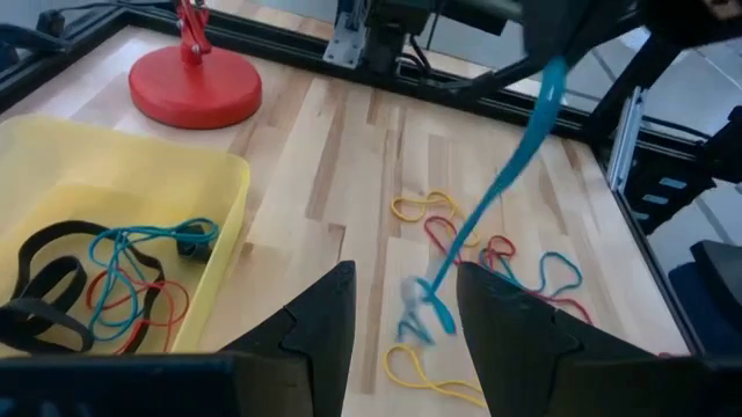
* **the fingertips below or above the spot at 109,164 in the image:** below
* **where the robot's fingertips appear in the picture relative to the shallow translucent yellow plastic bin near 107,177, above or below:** below
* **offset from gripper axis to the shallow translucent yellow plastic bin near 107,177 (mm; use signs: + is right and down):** [-255, 31]
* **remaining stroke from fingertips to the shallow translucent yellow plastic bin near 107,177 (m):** 0.232
